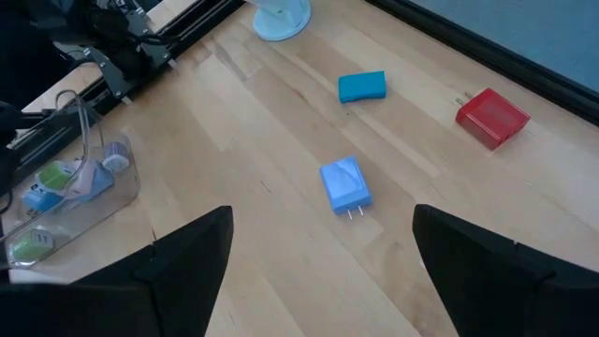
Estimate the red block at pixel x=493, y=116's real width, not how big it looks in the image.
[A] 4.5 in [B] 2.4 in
B
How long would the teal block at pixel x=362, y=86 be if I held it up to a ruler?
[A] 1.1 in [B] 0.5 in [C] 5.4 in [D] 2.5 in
D
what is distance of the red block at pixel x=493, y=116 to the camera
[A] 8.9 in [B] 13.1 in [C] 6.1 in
B
